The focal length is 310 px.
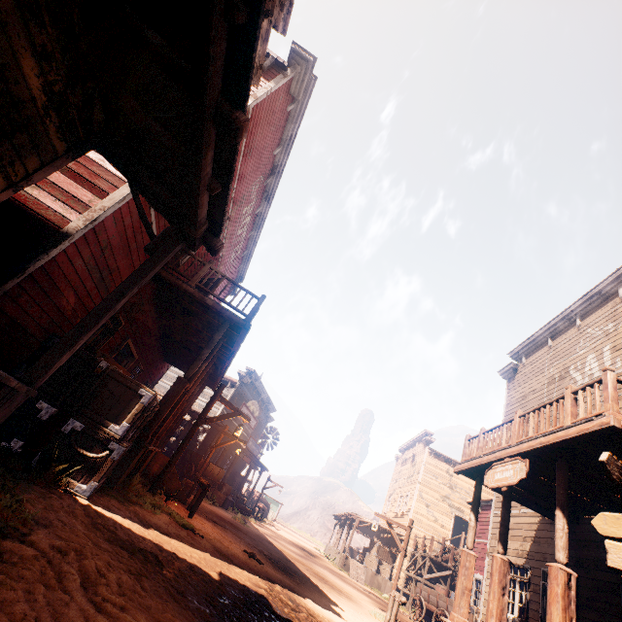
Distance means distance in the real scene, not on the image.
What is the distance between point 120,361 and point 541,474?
2071 centimetres

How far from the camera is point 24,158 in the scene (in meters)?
3.74

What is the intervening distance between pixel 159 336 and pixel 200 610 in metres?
12.0

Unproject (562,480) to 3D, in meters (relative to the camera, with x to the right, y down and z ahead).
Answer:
(5.30, 3.58, 6.56)

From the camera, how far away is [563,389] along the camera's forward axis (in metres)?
12.0

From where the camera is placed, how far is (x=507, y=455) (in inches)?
304

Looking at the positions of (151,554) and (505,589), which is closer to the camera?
(151,554)

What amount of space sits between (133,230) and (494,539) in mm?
16492

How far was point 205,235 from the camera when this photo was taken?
14.5 feet

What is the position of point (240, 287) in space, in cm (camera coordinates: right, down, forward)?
(-216, -73, 954)

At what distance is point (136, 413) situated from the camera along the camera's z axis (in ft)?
17.8

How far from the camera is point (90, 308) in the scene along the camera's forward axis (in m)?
7.30

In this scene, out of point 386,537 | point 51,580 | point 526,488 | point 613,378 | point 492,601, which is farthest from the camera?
point 386,537

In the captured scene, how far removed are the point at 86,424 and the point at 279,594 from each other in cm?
486

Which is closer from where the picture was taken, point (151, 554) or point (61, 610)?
point (61, 610)

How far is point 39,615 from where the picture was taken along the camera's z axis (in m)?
2.00

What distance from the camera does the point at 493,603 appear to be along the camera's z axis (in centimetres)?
689

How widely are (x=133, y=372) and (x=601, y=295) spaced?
19186mm

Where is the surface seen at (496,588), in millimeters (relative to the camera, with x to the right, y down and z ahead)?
(4174, 6256, 7012)

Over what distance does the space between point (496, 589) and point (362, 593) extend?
1127 cm

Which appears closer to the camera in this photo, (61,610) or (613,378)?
(61,610)

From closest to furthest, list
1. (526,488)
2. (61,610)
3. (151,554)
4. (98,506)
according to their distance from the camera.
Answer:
(61,610)
(151,554)
(98,506)
(526,488)

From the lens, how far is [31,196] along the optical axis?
17.6 ft
